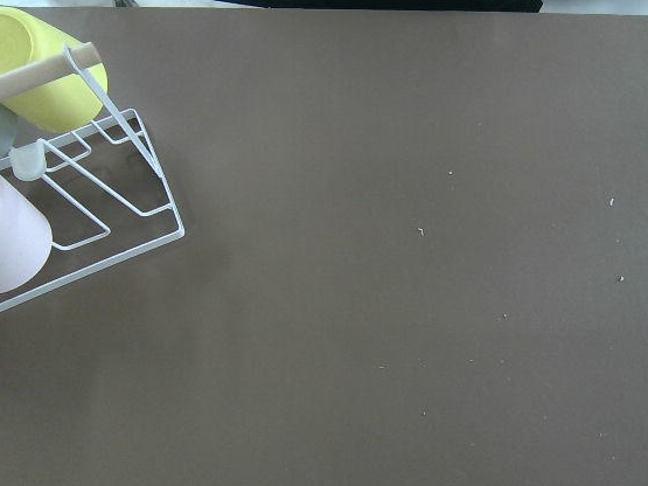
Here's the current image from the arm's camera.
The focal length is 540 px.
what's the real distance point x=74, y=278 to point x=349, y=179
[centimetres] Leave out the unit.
25.7
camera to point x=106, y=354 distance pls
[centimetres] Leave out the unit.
45.6
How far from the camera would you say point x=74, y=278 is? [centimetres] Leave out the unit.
47.3
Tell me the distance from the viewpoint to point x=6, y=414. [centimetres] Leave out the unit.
44.3
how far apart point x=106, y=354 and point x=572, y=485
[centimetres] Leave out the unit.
39.1
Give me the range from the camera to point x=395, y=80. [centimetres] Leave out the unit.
52.9
